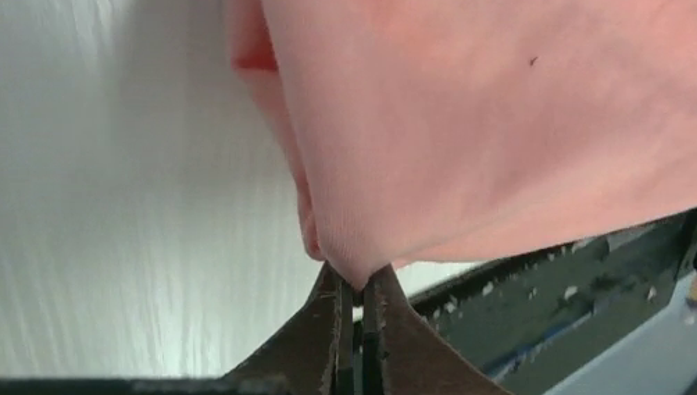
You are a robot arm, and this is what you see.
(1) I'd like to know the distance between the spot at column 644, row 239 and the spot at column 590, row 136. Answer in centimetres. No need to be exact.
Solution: approx. 22 cm
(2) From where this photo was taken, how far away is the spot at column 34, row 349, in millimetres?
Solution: approx. 154 mm
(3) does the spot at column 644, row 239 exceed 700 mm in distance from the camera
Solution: no
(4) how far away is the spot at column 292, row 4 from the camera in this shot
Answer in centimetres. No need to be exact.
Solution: approx. 13 cm
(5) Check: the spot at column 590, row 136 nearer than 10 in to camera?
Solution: yes
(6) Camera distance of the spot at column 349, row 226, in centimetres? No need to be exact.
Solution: approx. 13 cm
